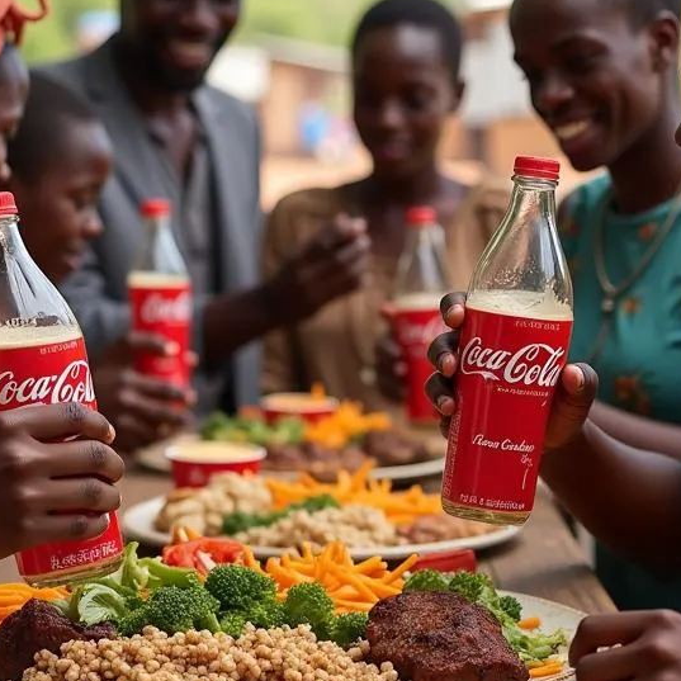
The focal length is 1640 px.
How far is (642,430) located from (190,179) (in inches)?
117

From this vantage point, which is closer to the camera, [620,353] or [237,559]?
[237,559]

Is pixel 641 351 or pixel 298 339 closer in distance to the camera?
pixel 641 351

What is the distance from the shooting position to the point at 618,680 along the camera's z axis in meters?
2.12

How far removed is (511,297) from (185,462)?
1366mm

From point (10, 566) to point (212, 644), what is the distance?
1.21m

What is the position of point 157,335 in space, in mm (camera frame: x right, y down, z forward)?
(-506, -14, 4542)

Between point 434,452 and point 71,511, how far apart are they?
2497 millimetres

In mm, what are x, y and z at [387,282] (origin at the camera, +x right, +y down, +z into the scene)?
(173, -215, 6084)

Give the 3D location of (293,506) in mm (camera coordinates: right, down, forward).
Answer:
(-104, 368, 3638)

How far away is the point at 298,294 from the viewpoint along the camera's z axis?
536 cm

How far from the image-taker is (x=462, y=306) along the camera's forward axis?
9.18 feet

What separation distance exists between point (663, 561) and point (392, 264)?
9.16 ft

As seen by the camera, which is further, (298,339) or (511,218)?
(298,339)

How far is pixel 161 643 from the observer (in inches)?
93.9

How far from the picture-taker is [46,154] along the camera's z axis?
4.85 m

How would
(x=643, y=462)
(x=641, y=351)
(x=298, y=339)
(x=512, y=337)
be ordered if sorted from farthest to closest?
1. (x=298, y=339)
2. (x=641, y=351)
3. (x=643, y=462)
4. (x=512, y=337)

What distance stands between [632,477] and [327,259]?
2.08 m

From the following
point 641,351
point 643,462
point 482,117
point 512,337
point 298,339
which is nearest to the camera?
point 512,337

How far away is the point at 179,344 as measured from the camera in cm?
462

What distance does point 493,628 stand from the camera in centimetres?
247

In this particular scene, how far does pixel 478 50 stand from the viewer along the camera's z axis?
29.1m

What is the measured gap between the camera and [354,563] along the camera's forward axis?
3147mm
